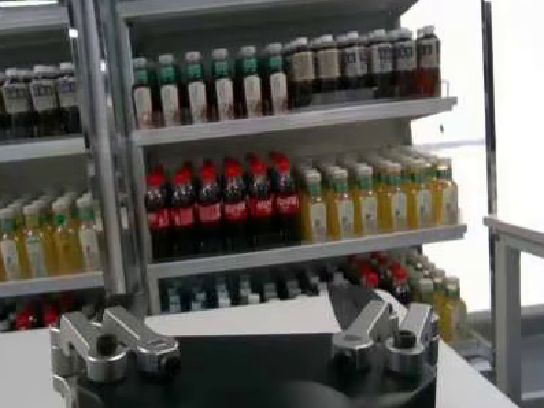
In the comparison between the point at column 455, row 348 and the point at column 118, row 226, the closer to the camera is the point at column 118, row 226.
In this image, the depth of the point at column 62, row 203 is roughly 1.170 meters.
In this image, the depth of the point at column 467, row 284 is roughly 1.822 meters.
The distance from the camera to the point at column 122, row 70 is 1.169 meters.
